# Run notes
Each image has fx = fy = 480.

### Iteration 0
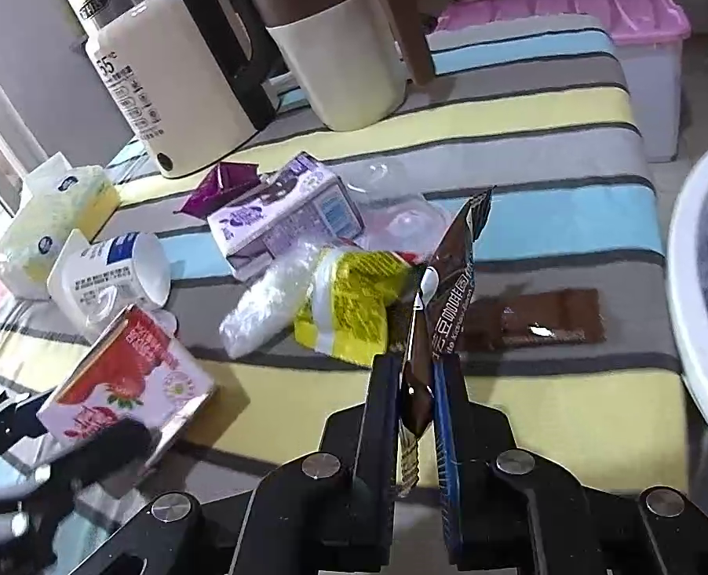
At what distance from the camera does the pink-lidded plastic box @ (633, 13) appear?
27.4 inches

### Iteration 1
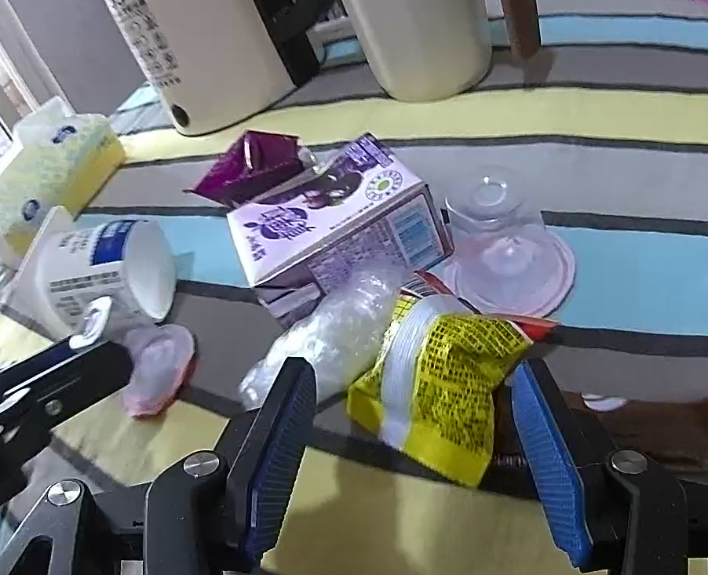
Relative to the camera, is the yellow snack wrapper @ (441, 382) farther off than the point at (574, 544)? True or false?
true
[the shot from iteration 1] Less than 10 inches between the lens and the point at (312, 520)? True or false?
true
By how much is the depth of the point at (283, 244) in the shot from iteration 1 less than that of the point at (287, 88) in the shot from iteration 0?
11.8 inches

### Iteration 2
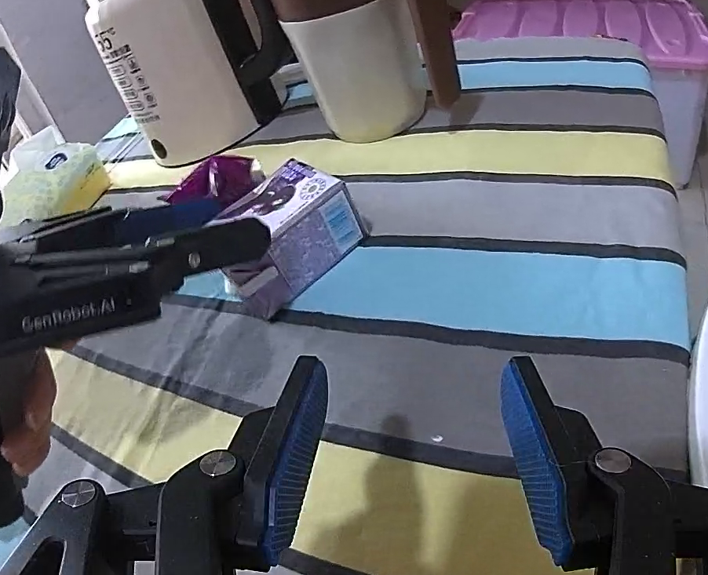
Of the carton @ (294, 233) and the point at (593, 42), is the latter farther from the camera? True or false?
true

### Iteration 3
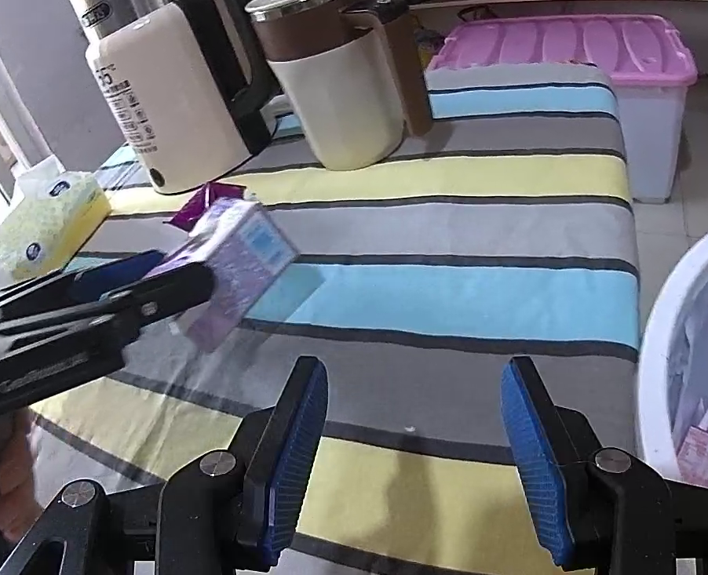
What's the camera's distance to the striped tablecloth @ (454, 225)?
10.7 inches
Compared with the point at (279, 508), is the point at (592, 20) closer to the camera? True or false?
false

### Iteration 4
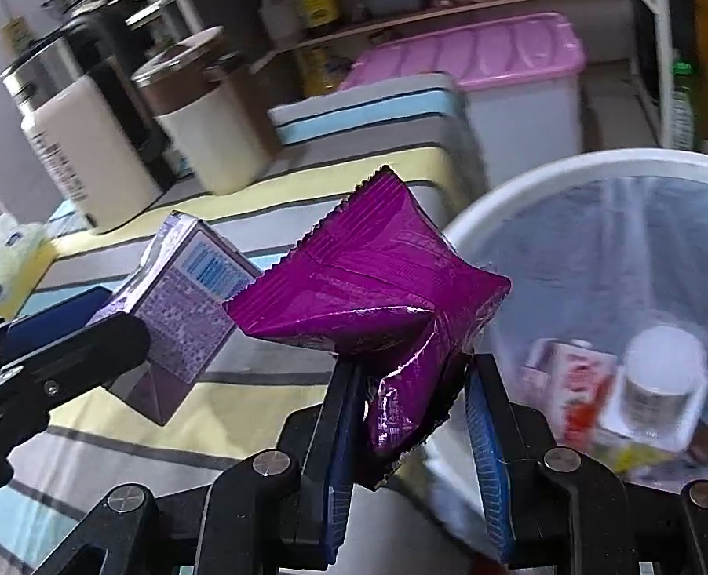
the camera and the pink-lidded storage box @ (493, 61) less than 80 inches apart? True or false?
true
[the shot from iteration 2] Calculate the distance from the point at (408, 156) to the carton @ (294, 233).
4.2 inches
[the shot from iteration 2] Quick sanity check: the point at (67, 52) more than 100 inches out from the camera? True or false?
false
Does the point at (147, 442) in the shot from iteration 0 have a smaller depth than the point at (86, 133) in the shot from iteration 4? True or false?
true
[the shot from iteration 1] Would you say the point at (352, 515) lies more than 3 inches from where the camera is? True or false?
true
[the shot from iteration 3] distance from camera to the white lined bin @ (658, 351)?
6.6 inches
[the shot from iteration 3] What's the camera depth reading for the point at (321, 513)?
7.1 inches
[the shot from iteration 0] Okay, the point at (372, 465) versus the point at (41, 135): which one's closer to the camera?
the point at (372, 465)
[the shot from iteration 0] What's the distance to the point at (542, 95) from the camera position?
11.1 inches
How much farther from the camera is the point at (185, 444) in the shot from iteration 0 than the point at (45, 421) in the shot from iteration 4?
3.4 inches
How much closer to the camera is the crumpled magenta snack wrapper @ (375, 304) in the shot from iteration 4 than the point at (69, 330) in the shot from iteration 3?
1.7 inches
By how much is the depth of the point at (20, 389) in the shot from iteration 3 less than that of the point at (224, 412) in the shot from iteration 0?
3.2 inches
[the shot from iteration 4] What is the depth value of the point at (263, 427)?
9.2 inches
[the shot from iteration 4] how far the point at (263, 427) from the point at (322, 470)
6.4 inches
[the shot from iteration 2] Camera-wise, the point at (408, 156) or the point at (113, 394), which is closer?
the point at (113, 394)
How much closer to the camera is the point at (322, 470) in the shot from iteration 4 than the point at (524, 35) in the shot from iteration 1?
4.9 inches
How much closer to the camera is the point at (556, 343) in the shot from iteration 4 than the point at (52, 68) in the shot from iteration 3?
32.9 inches
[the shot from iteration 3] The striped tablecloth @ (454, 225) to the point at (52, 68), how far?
55.8 inches
